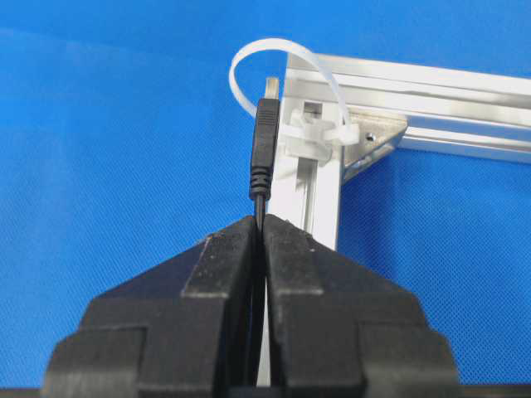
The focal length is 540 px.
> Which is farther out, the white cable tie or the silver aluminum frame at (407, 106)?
the silver aluminum frame
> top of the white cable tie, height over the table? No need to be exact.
9 centimeters
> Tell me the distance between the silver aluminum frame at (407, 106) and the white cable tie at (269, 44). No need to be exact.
9 centimeters
